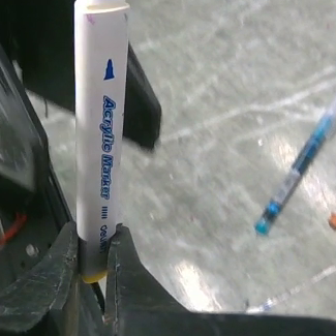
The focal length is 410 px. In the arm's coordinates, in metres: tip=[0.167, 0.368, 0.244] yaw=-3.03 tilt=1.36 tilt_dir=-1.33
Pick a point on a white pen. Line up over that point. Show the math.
White pen: at (101, 115)
Spot straight below the gripper: (96, 235)
Offset right in the image ≈ 0.034 m
Offset up in the image ≈ 0.012 m
Image right, in the arm's axes = (cos(yaw), sin(yaw)) = (cos(-3.03), sin(-3.03)) = (-0.994, -0.111)
Image up, in the arm's axes = (-sin(yaw), cos(yaw)) = (0.111, -0.994)
Move = offset right * image right + offset up * image up = 0.034 * (-0.994, -0.111) + 0.012 * (0.111, -0.994) = (-0.032, -0.016) m
New position = tip + move = (0.167, 0.368) + (-0.032, -0.016) = (0.135, 0.352) m
Length of the move = sqrt((-0.032)^2 + (-0.016)^2) = 0.036 m
Lined up to begin with (within 0.02 m)? 0.036 >= 0.02, so no
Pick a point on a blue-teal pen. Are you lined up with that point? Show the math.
Blue-teal pen: at (305, 161)
Spot straight below the gripper: (96, 235)
Offset right in the image ≈ 0.063 m
Offset up in the image ≈ 0.119 m
Image right, in the arm's axes = (cos(yaw), sin(yaw)) = (cos(-3.03), sin(-3.03)) = (-0.994, -0.111)
Image up, in the arm's axes = (-sin(yaw), cos(yaw)) = (0.111, -0.994)
Move = offset right * image right + offset up * image up = 0.063 * (-0.994, -0.111) + 0.119 * (0.111, -0.994) = (-0.049, -0.125) m
New position = tip + move = (0.167, 0.368) + (-0.049, -0.125) = (0.118, 0.243) m
Length of the move = sqrt((-0.049)^2 + (-0.125)^2) = 0.134 m
Lined up (within 0.02 m)? 0.134 >= 0.02, so no
